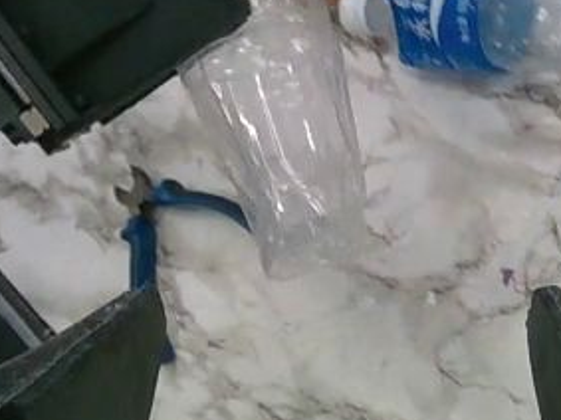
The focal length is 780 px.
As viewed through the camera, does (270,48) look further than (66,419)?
Yes

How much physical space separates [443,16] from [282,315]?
204 millimetres

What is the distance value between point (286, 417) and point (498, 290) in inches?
5.81

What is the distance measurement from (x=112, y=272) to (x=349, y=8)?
0.262 metres

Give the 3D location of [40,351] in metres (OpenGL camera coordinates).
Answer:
(-0.033, -0.020, -0.114)

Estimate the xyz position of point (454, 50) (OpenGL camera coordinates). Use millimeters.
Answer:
(96, 88, -420)

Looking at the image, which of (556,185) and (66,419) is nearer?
(66,419)

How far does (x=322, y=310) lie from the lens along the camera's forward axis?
18.44 inches

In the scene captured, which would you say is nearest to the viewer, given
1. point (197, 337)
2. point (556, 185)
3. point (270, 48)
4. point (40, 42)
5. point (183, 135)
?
point (40, 42)

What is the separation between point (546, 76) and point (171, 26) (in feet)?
0.764

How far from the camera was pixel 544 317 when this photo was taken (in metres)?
0.130

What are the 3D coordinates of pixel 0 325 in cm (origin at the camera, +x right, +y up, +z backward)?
(-21.6, -9.0, -63.5)

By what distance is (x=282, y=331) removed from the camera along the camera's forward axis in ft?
1.579

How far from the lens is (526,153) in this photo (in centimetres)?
41.9

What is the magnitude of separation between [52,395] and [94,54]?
0.683 feet

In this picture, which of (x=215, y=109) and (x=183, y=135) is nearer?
(x=215, y=109)

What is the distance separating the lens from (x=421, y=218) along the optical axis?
44.7 cm

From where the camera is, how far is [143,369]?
141 millimetres

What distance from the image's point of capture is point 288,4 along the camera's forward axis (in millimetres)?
309

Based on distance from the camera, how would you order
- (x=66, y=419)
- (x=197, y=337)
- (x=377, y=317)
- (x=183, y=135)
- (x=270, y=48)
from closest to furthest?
(x=66, y=419) → (x=270, y=48) → (x=377, y=317) → (x=197, y=337) → (x=183, y=135)

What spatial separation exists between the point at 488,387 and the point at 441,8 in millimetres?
203

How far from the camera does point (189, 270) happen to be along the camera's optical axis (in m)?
0.545

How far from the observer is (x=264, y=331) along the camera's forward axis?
0.489 meters
